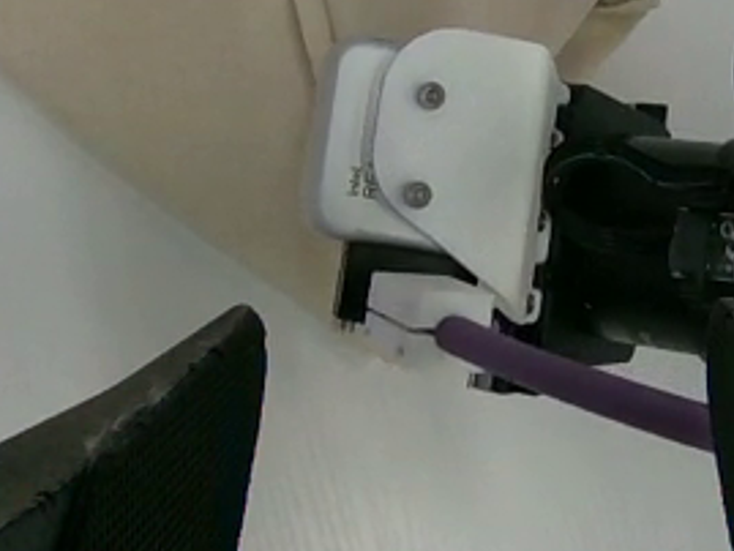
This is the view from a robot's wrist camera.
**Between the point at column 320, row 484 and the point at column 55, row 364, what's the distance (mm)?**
Around 105 mm.

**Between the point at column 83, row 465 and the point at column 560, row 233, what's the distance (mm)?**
Around 188 mm.

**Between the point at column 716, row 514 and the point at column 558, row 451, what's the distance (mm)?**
Around 83 mm.

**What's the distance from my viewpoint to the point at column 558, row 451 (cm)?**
Around 44.6 cm.

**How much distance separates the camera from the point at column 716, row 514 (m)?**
Around 0.465 m.

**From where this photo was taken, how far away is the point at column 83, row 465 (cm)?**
Around 9.3 cm.

